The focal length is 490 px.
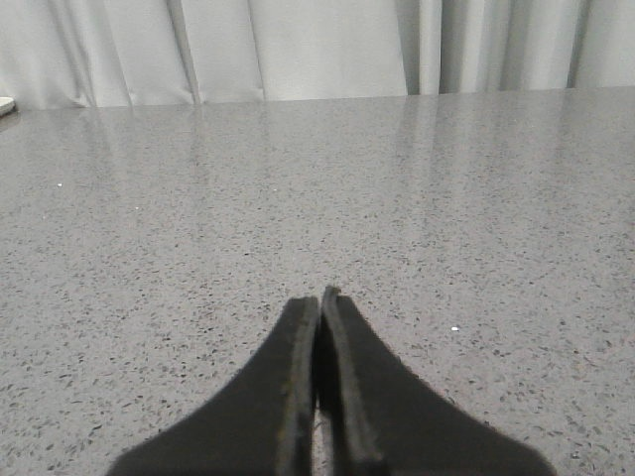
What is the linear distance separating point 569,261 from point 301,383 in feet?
0.798

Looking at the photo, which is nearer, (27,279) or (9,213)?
(27,279)

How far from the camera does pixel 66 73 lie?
2.153 feet

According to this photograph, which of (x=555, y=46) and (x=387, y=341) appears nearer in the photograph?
(x=387, y=341)

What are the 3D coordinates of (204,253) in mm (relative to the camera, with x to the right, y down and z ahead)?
(-70, 23, 301)

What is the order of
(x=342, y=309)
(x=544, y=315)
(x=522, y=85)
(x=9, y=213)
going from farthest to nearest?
(x=522, y=85)
(x=9, y=213)
(x=544, y=315)
(x=342, y=309)

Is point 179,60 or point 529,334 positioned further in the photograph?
point 179,60

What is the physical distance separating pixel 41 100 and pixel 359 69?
1.431 feet

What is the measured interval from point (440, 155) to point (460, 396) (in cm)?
28.5

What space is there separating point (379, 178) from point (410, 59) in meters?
0.327

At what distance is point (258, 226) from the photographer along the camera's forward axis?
330 millimetres

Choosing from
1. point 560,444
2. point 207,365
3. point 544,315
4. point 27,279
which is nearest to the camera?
point 560,444

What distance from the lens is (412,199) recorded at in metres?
0.359

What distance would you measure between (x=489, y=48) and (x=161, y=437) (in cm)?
69.3

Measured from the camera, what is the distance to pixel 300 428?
0.230 feet

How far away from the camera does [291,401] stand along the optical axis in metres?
0.072

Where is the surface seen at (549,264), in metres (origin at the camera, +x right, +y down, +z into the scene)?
(0.129, 0.027, 0.274)

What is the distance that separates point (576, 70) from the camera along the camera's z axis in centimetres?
68.6

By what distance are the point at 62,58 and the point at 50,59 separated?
0.015 meters

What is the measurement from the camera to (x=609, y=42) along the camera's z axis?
0.659m

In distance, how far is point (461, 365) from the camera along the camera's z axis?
0.207m

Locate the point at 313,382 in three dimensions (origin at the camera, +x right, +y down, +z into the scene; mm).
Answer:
(-1, 32, 95)

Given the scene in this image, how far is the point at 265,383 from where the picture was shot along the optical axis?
0.253 feet
